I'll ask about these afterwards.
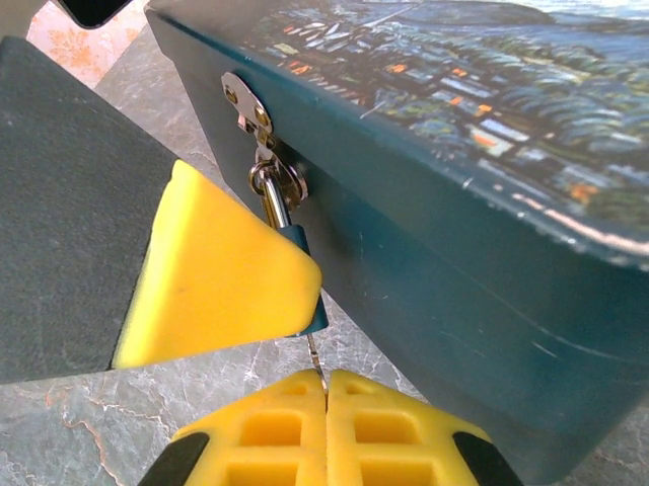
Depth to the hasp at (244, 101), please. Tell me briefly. Somewhere near 4 in.
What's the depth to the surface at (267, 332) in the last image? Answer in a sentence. It's 3 in away.
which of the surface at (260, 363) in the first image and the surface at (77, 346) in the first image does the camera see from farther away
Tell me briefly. Farther: the surface at (260, 363) in the first image
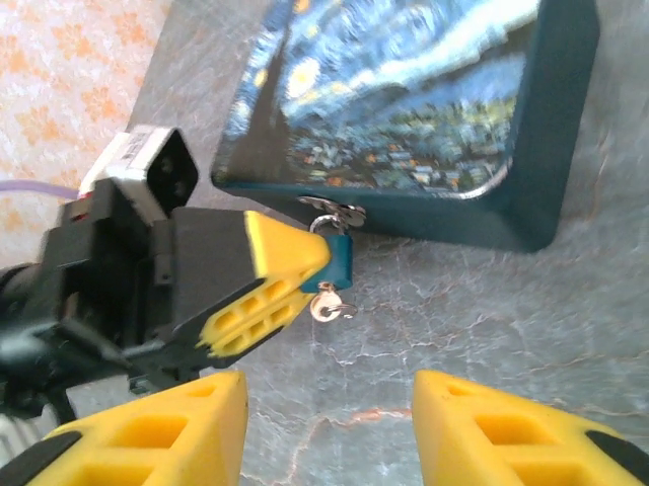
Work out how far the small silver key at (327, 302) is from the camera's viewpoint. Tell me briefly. 7 in, roughly.
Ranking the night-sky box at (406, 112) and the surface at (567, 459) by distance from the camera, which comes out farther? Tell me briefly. Farther: the night-sky box at (406, 112)
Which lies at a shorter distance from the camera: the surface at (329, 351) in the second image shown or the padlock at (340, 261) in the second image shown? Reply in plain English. Should be the padlock at (340, 261) in the second image shown.
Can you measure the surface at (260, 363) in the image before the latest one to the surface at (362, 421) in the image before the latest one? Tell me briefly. Just about 5 in.
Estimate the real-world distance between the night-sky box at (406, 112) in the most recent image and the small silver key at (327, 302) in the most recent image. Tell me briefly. ~3 in
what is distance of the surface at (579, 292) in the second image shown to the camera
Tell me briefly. Approximately 6 in.
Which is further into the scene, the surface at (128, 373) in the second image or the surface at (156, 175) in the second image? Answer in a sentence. It's the surface at (156, 175) in the second image.
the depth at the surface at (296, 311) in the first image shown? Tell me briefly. Roughly 3 in from the viewpoint.
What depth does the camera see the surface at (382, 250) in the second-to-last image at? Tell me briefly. 3 in from the camera.
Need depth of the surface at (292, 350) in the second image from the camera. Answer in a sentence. The depth is 10 in.
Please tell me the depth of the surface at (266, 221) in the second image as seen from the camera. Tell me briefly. Looks like 7 in.
